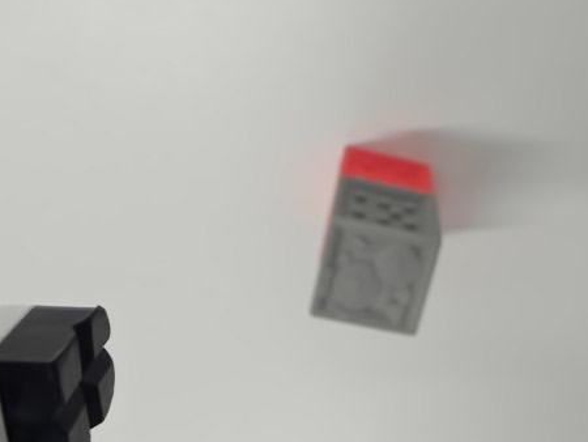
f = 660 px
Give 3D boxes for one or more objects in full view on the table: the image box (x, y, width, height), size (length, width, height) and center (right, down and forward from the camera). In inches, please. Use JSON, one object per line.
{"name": "gray and red box", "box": [312, 146, 128, 187], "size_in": [2.1, 2.1, 4.2], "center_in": [1.8, 0.1, 14.2]}

